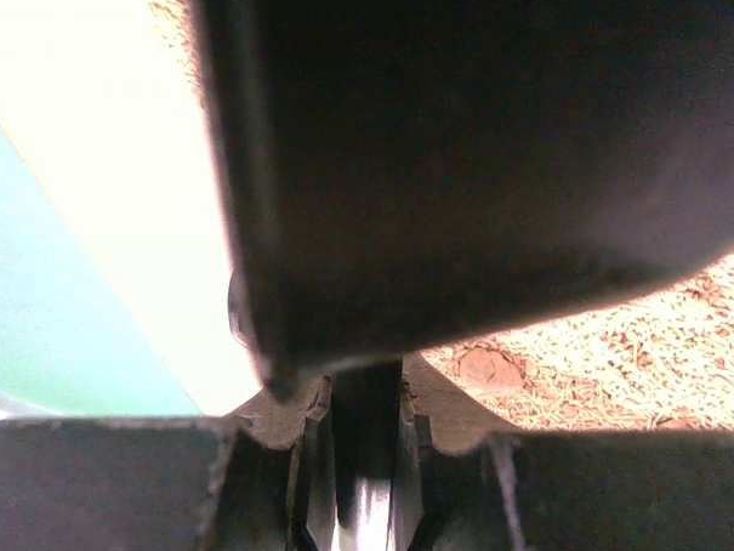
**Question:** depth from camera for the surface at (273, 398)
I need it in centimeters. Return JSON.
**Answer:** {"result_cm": 9.3}

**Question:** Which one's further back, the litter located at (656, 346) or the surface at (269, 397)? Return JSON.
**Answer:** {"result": "litter located at (656, 346)"}

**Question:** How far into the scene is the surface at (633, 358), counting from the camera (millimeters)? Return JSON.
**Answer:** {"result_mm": 202}

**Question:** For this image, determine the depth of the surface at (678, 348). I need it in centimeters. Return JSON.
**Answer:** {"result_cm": 18.9}

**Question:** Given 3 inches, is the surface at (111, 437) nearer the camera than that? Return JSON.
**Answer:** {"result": true}

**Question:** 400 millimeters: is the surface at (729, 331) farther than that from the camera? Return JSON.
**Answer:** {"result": false}

